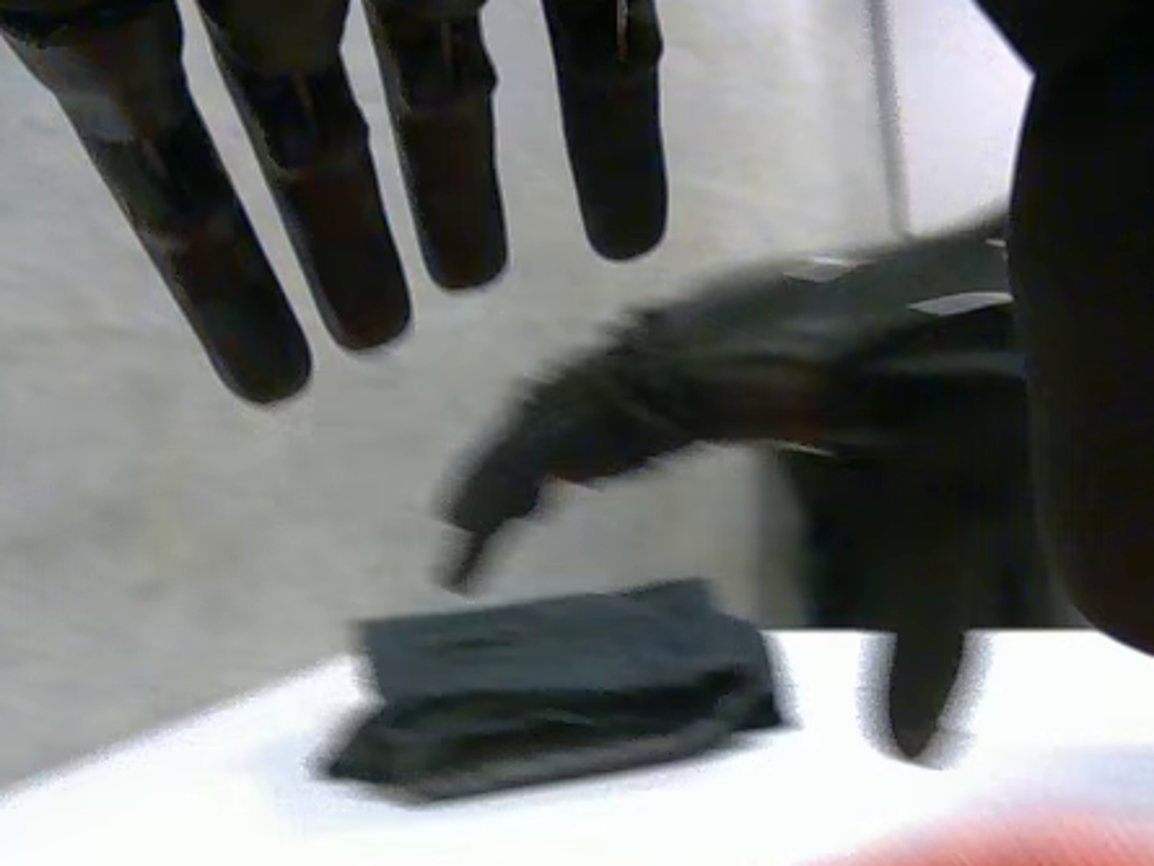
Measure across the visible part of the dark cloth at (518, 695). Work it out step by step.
True span ≈ 21.4 cm
Edges: (371, 714), (772, 663)
Span in pixels = √((772 − 371)² + (714 − 663)²) = 404 px
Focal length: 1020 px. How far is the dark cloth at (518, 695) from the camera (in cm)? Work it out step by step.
Depth = focal length × true span / span in pixels = 1020 × 21.4 / 404 = 54.0 cm
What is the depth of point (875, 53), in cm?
233.0
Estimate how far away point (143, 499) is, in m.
0.770
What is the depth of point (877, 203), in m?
2.458
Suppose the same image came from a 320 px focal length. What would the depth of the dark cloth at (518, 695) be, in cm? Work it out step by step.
Depth = focal length × true span / span in pixels = 320 × 21.4 / 404 = 17.0 cm
